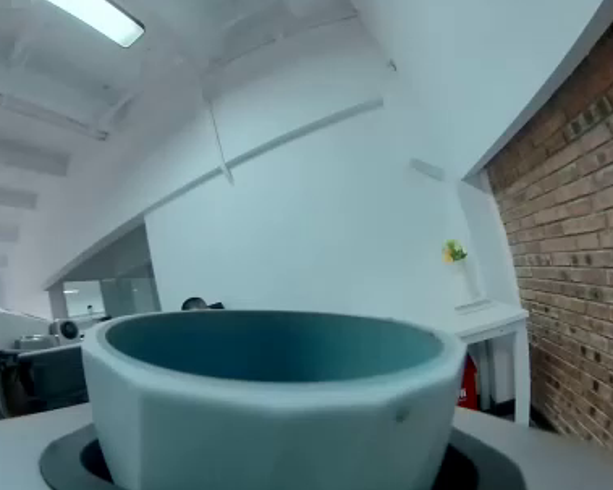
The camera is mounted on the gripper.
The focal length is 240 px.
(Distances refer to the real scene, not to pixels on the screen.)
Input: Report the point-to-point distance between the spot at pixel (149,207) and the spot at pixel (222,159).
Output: Approx. 0.88 meters.
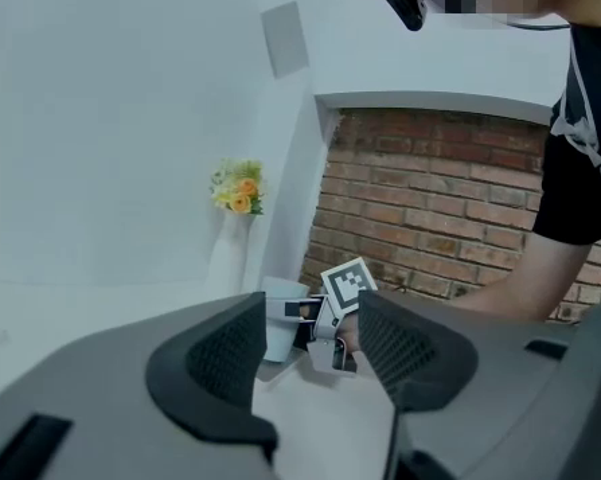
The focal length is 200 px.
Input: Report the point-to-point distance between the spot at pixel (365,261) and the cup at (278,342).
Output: Approx. 0.38 meters.
